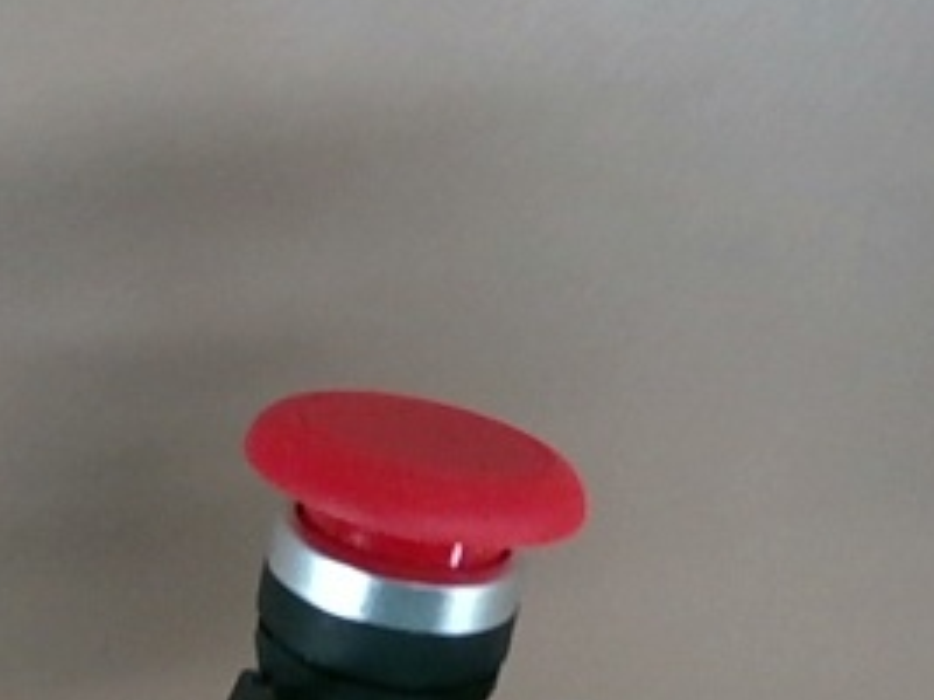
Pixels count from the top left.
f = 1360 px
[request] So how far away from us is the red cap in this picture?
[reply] Approximately 146 mm
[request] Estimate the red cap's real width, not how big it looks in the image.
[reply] Approximately 38 mm
